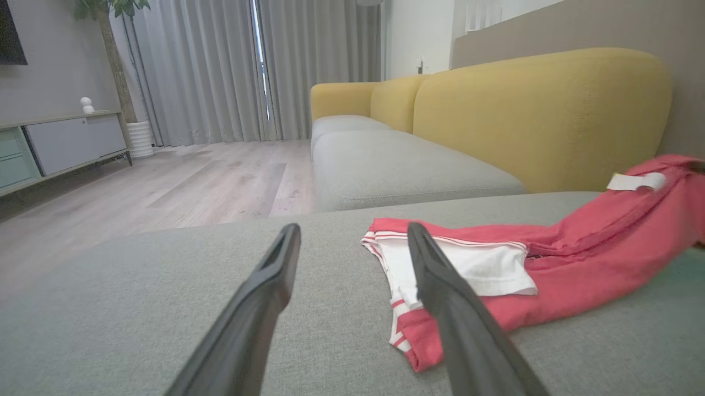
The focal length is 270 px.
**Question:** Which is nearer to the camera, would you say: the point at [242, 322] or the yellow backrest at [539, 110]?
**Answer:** The point at [242, 322]

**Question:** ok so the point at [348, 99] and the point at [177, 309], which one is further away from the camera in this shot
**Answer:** The point at [348, 99]

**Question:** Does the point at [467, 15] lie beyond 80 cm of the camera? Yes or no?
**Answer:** Yes

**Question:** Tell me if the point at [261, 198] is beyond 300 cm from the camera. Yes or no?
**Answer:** No

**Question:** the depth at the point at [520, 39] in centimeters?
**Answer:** Approx. 114.1 cm

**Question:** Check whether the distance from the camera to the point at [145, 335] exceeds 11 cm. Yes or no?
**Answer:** Yes

